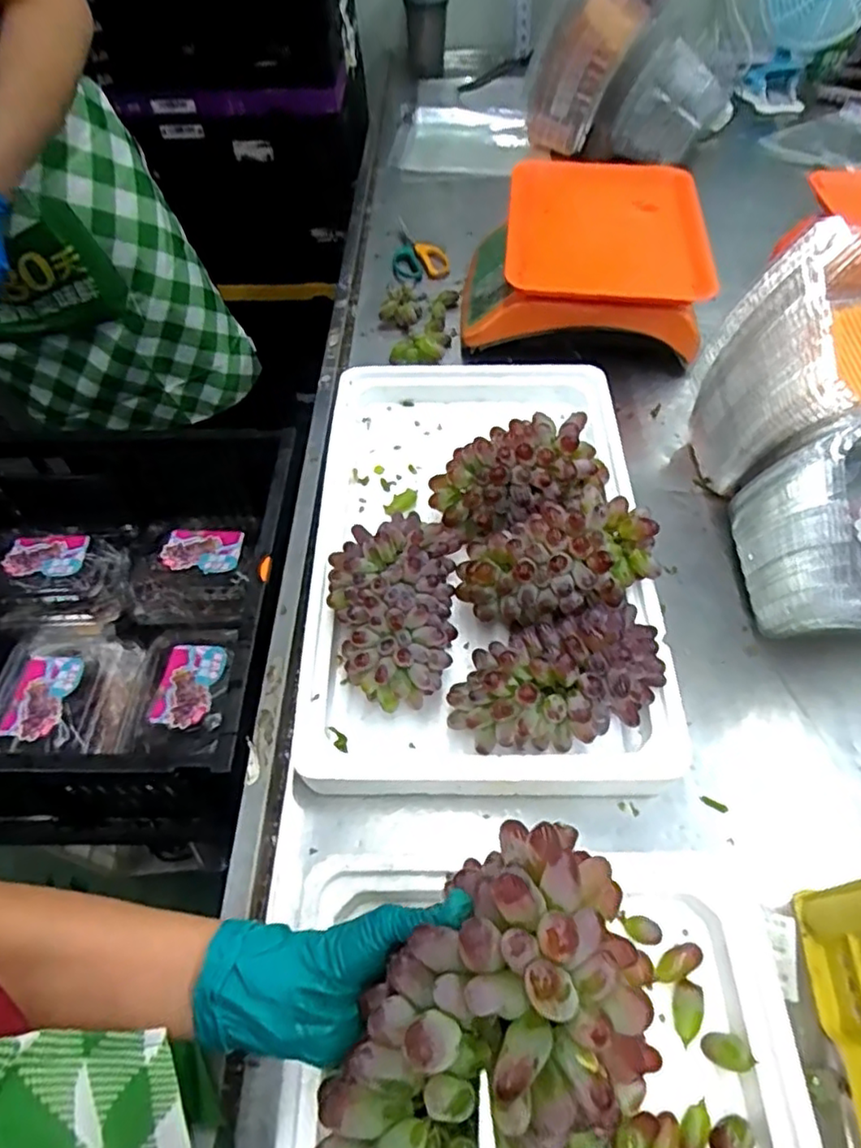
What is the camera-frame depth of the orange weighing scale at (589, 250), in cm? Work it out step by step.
Opposite edges: (464, 280), (719, 282)
Actual size across the view ≈ 31.9 cm
Size in pixels = √((719 − 464)² + (282 − 280)²) = 255 px
Focal length ≈ 640 px
Distance = focal length × actual size / size in pixels = 640 × 31.9 / 255 = 80.1 cm
